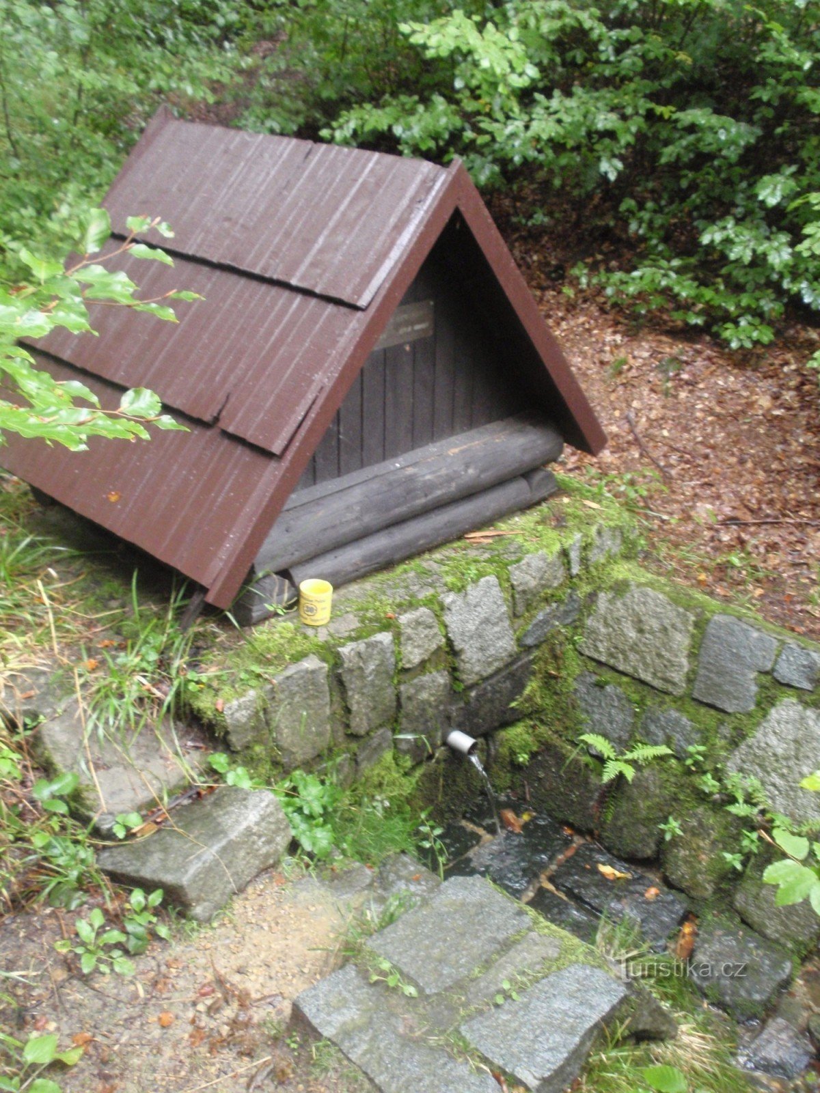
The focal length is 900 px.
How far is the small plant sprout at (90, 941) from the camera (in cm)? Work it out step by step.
Edge pixels: (77, 919), (131, 973)
Physical size ≈ 21.5 cm
Apparent size = sqrt((131 - 77)^2 + (973 - 919)^2) = 76 px
Depth = focal length * physical size / apparent size = 900 * 21.5 / 76 = 254.6 cm
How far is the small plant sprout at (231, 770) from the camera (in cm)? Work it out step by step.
Edge pixels: (213, 753), (251, 789)
Physical size ≈ 17.2 cm
Apparent size = sqrt((251 - 213)^2 + (789 - 753)^2) = 52 px
Depth = focal length * physical size / apparent size = 900 * 17.2 / 52 = 297.7 cm
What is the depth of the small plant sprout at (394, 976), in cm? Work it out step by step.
Edge pixels: (369, 973), (418, 991)
Physical size ≈ 13.6 cm
Apparent size = sqrt((418 - 369)^2 + (991 - 973)^2) = 52 px
Depth = focal length * physical size / apparent size = 900 * 13.6 / 52 = 235.4 cm
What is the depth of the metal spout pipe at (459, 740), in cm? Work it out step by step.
Edge pixels: (448, 733), (473, 748)
Physical size ≈ 12.5 cm
Apparent size = sqrt((473 - 448)^2 + (748 - 733)^2) = 29 px
Depth = focal length * physical size / apparent size = 900 * 12.5 / 29 = 387.9 cm
